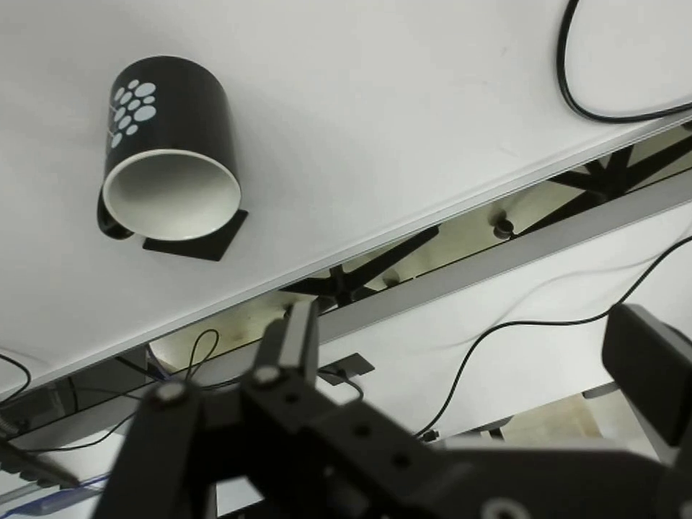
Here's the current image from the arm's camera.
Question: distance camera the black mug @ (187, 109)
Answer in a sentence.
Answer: In camera coordinates, the black mug @ (187, 109) has a depth of 32.8 cm.

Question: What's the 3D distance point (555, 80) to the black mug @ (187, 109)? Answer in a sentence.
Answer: The straight-line distance between point (555, 80) and the black mug @ (187, 109) is 30.6 cm.

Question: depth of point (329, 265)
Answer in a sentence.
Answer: The camera is separated from point (329, 265) by 56.9 cm.

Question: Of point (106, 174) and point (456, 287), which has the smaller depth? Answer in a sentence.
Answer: Between point (106, 174) and point (456, 287), the lens is nearest to point (106, 174).

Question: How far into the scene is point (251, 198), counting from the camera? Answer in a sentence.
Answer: The camera is separated from point (251, 198) by 47.9 cm.

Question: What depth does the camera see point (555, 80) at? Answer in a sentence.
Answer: Seen from the camera, point (555, 80) lies at a depth of 44.6 cm.

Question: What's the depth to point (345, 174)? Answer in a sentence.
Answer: As far as I can tell, point (345, 174) is 48.1 cm from the camera.

